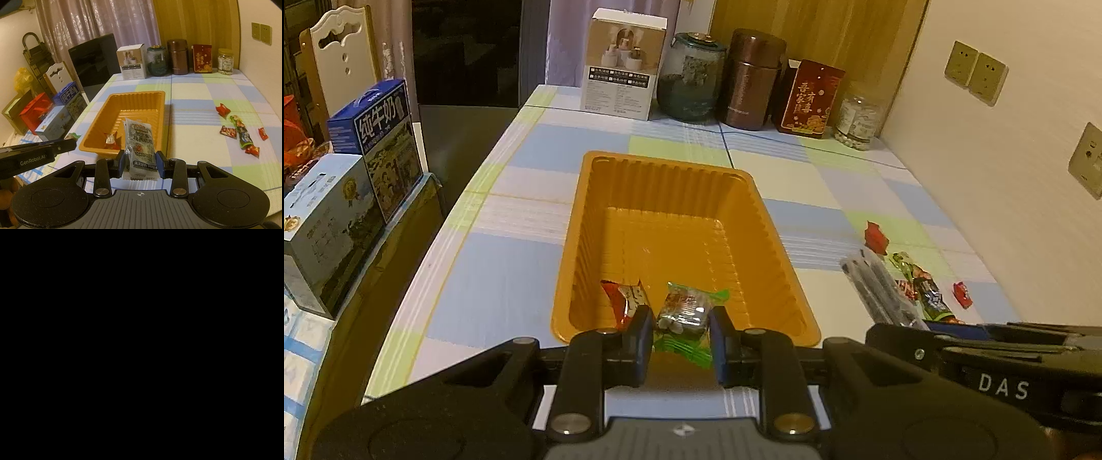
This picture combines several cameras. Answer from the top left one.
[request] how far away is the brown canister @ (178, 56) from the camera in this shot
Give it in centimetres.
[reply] 61.3
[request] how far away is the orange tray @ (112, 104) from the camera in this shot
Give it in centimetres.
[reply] 49.4
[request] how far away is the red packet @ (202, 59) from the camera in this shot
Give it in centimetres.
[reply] 59.1
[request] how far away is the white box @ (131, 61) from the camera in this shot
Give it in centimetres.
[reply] 65.5
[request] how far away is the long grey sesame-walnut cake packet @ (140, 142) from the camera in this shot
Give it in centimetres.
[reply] 14.3
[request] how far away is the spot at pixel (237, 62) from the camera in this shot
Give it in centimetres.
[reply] 60.9
